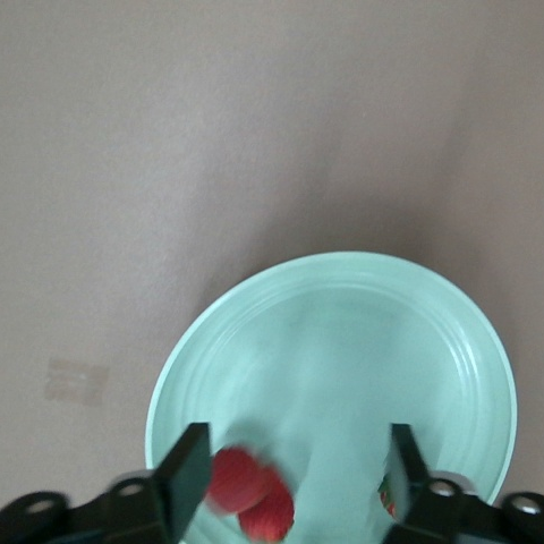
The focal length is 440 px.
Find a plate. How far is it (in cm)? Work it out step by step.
Pixel: (336, 341)
Opposite edges: (152, 397), (516, 397)
Size in pixels = 516 - 152 = 364 px
Real size ≈ 19.2 cm
Distance = focal length * real size / size in pixels = 440 * 19.2 / 364 = 23.2 cm
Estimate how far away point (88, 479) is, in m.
0.238
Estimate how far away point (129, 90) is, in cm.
21.6
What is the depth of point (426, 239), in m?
0.249
